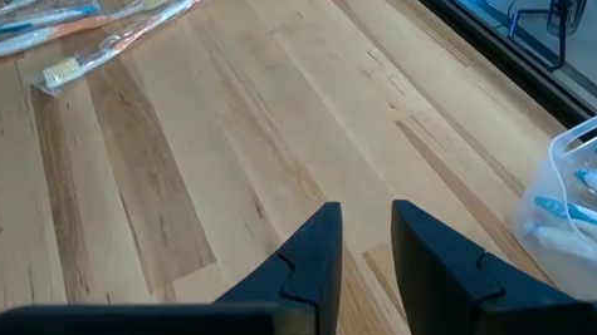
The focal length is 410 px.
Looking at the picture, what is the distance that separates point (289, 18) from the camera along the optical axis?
435mm

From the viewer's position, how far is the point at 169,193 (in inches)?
12.11

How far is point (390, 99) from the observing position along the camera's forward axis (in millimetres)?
365

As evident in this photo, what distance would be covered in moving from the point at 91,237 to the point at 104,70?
170 mm

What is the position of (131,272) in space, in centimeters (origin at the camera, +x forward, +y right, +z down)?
(27.3, -10.6, 6.7)

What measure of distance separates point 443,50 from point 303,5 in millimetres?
163

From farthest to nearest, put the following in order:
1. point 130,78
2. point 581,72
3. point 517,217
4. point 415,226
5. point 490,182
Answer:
point 581,72 > point 130,78 > point 490,182 > point 517,217 > point 415,226

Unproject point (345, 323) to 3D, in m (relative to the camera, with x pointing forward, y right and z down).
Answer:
(0.253, 0.029, 0.095)

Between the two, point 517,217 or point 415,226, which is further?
point 517,217

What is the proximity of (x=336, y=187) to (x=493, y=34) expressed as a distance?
25.1 cm

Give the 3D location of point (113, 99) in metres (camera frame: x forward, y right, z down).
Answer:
(0.362, -0.158, -0.059)

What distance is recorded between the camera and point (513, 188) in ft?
1.013

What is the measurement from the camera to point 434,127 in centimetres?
34.6

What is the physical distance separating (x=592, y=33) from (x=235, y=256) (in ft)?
7.499

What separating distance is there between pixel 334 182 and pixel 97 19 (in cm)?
29.9

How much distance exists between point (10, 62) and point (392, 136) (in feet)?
1.160

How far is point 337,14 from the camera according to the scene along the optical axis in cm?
44.2

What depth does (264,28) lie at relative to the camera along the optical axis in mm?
424

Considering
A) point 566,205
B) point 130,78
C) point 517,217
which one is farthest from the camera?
point 130,78

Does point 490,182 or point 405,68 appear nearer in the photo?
point 490,182

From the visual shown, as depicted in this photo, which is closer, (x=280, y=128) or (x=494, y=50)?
(x=280, y=128)

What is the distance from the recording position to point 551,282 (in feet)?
0.870

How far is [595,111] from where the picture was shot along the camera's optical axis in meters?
0.336
